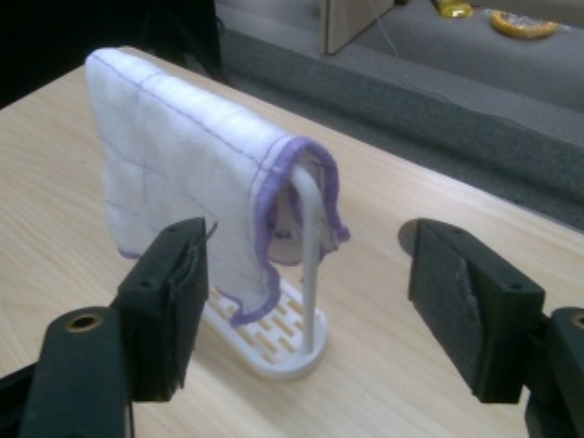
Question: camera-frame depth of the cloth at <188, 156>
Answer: Approximately 17.5 cm

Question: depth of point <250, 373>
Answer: Approximately 29.6 cm

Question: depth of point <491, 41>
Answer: Approximately 179.5 cm

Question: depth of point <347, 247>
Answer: Approximately 36.3 cm

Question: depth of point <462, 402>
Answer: Approximately 28.0 cm

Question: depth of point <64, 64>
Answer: Approximately 114.3 cm

